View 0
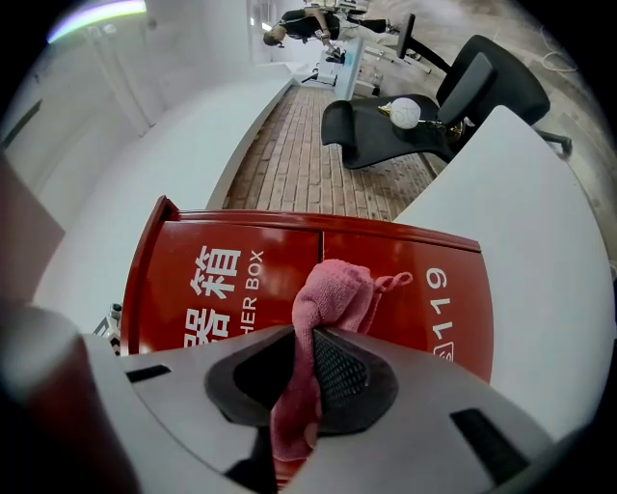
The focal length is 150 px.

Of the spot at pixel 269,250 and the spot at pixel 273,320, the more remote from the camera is the spot at pixel 269,250.
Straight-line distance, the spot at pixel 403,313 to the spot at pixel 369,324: 43 millimeters.
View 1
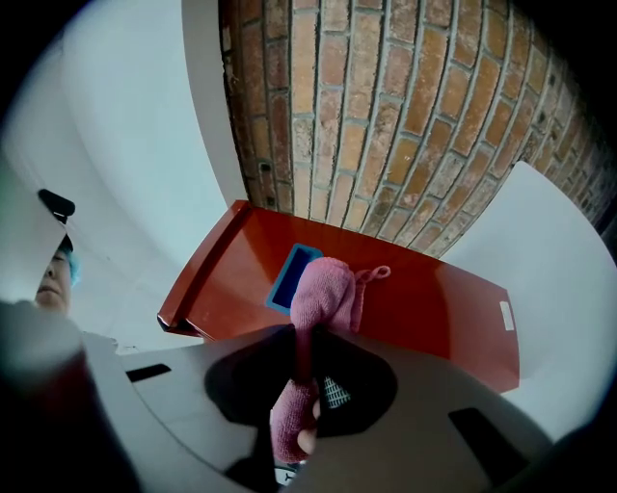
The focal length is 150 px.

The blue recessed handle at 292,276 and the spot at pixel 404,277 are 129 millimeters apart.
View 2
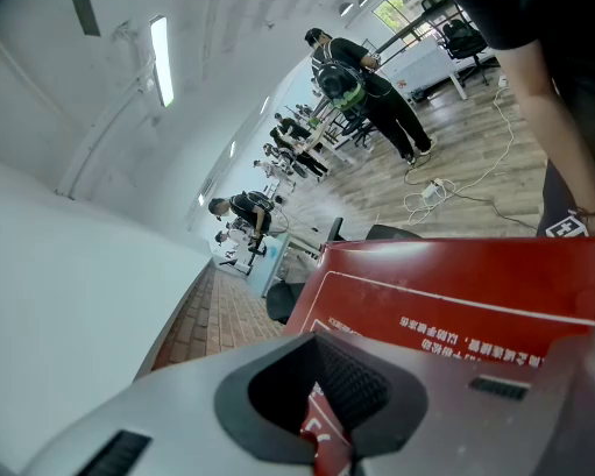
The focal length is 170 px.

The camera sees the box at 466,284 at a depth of 56 millimeters.
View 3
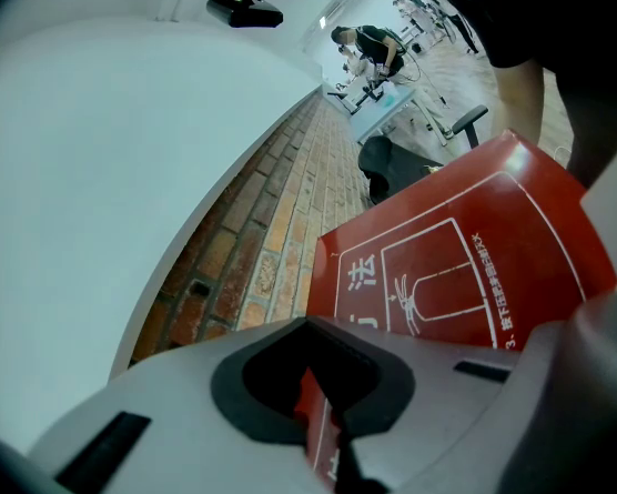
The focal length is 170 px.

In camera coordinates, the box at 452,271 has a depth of 85 millimeters.
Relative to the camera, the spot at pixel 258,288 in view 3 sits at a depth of 353 millimeters.
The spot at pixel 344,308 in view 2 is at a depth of 114 millimeters.
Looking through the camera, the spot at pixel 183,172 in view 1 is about 300 millimeters away.
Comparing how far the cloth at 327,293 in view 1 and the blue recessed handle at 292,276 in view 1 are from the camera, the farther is the blue recessed handle.
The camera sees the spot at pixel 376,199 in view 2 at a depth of 1998 millimeters.
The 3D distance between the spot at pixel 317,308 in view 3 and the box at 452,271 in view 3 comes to 104 millimeters.
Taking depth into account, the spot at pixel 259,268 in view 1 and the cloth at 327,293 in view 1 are 84 millimeters apart.
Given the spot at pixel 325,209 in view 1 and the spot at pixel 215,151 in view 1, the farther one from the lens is the spot at pixel 325,209 in view 1.
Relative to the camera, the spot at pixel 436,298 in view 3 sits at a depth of 86 millimeters.
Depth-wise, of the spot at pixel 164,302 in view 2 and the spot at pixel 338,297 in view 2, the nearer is the spot at pixel 338,297 in view 2.
